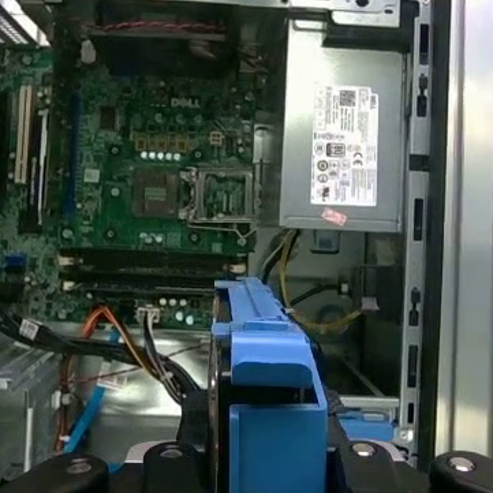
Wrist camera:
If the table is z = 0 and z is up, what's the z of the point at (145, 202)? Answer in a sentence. Its height is 0.8 inches.
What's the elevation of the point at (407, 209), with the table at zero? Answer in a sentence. It's 6.7 inches up.
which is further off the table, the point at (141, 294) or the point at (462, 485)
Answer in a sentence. The point at (462, 485) is higher.
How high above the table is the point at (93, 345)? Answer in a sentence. Its height is 2.8 inches.
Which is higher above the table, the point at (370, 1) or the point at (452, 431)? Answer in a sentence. It's the point at (370, 1).
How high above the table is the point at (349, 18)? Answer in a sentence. It's 6.8 inches up.
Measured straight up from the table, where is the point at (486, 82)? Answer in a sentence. It's 0.0 inches up.
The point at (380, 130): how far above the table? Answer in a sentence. It's 6.4 inches up.
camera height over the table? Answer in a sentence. It's 20.0 inches up.
